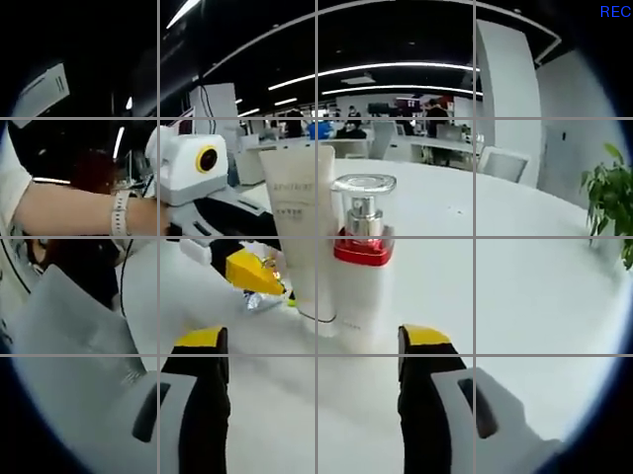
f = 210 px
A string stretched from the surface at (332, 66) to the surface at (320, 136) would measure 3.0 m.
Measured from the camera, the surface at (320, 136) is 2.6 m away.
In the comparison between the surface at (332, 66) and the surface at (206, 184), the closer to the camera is the surface at (206, 184).
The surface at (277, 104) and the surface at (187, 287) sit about 5.9 m from each other.
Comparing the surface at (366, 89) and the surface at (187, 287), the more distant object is the surface at (366, 89).
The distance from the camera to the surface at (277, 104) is 4.8 m.
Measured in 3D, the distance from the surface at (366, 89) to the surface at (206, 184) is 6.2 m.
